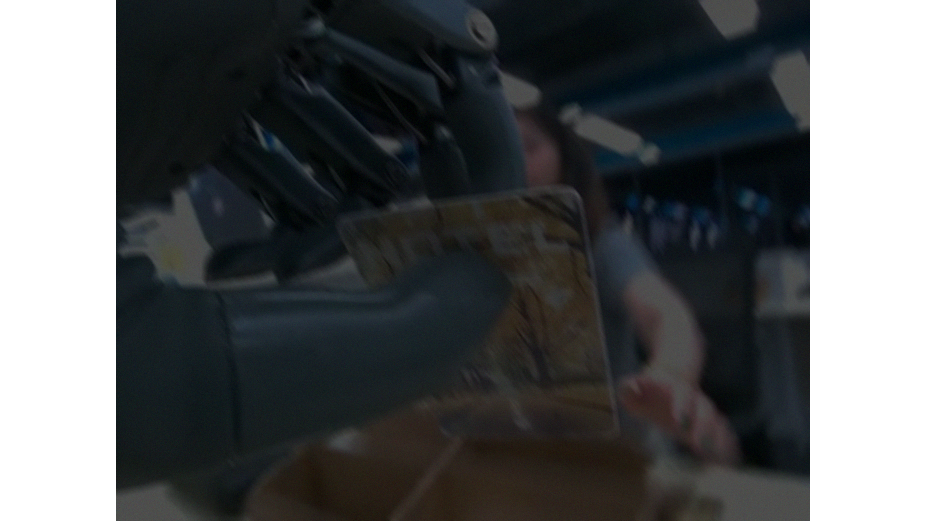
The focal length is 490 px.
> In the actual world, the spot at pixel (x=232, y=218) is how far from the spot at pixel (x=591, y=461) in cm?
approx. 66.0 cm
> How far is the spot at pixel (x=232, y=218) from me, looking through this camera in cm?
approx. 72.0 cm
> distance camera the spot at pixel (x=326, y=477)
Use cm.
approx. 30.8 cm
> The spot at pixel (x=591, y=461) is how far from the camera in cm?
approx. 20.8 cm
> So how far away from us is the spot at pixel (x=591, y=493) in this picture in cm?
approx. 19.7 cm
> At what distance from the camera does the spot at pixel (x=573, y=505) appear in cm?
approx. 20.0 cm
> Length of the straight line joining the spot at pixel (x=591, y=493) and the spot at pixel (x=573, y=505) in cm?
approx. 1.0 cm
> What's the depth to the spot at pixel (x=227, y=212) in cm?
approx. 73.2 cm
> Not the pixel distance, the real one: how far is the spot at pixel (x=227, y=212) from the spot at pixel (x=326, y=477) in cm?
approx. 54.0 cm
